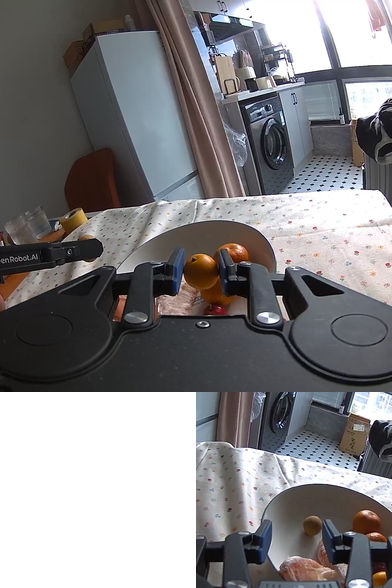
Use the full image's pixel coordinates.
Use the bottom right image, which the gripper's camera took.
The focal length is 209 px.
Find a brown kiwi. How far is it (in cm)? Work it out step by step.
Pixel: (312, 525)
Endpoints: (312, 515), (312, 536)
Apparent size = 536 − 515 = 21 px
Physical size ≈ 2.9 cm
Depth = focal length × physical size / apparent size = 209 × 2.9 / 21 = 28.9 cm
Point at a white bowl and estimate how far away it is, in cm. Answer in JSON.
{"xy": [297, 500], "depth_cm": 29.6}
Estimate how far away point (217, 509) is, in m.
0.282
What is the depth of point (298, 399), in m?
2.188
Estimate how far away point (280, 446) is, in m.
2.191
